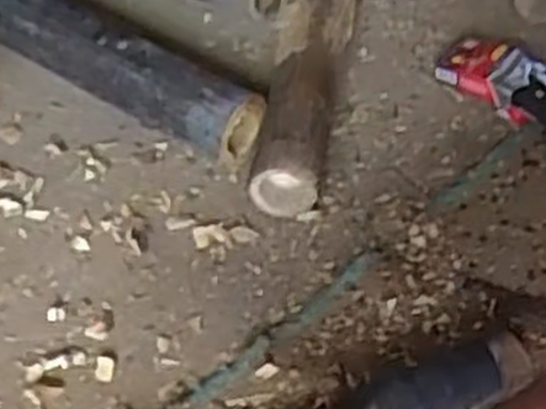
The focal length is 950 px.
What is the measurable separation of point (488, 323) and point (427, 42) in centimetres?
36.9

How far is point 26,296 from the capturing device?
0.750 m

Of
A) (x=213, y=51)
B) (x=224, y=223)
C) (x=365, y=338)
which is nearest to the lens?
(x=365, y=338)

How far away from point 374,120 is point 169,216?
224mm

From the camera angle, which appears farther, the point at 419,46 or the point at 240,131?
the point at 419,46

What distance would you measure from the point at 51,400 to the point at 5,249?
155 mm

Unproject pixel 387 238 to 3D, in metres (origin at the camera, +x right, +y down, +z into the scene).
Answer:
(0.096, 0.028, 0.795)

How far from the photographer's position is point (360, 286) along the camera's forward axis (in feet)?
2.458

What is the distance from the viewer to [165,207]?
819 millimetres

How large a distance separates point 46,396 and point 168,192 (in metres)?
0.221

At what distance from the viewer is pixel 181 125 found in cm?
83.7

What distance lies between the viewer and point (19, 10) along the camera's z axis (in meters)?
0.895

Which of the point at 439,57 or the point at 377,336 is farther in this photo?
the point at 439,57

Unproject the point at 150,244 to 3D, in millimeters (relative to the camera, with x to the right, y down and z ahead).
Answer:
(-100, 33, 786)

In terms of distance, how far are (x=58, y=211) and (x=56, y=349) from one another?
140 mm

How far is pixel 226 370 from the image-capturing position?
0.697 m

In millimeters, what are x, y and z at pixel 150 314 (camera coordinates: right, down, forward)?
(-94, 85, 736)

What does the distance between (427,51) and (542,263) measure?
29.2 centimetres

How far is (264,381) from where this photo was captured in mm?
686

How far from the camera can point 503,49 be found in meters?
0.926

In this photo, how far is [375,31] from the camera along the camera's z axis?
1.009 metres

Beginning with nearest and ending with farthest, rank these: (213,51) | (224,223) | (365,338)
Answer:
(365,338) < (224,223) < (213,51)

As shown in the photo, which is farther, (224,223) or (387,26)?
(387,26)
